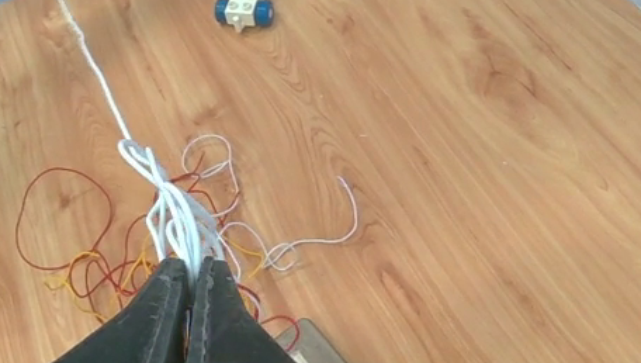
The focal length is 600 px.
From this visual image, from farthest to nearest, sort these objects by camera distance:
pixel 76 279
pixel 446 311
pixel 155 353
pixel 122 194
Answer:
pixel 122 194 > pixel 76 279 > pixel 446 311 > pixel 155 353

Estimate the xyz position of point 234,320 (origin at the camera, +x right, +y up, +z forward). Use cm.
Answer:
(-1.5, -2.3, 9.9)

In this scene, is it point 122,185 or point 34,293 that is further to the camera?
point 122,185

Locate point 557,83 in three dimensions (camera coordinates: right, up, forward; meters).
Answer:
(0.215, 0.090, 0.609)

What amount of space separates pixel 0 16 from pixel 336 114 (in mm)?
469

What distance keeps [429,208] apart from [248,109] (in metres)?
0.207

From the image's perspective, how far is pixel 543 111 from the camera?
23.41 inches

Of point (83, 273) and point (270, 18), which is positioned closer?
point (83, 273)

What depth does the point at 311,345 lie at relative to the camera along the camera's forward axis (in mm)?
469

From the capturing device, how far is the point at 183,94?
0.638 m

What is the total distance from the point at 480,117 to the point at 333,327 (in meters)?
0.243

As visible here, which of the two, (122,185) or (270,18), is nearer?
(122,185)

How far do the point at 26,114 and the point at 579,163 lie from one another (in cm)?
56.0

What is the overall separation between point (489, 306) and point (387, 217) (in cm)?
11.0

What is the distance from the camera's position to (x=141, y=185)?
1.914ft

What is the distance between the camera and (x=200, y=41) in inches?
26.62

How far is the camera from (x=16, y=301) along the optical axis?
1.723ft

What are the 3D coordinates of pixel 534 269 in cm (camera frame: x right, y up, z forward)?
(16.8, -7.1, 51.7)

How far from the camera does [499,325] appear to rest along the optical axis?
0.495 meters

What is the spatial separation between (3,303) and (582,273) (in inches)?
19.77

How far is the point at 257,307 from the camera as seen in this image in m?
0.512

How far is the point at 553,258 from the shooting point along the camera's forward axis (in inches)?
20.52

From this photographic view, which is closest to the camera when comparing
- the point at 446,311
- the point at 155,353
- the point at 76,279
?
the point at 155,353
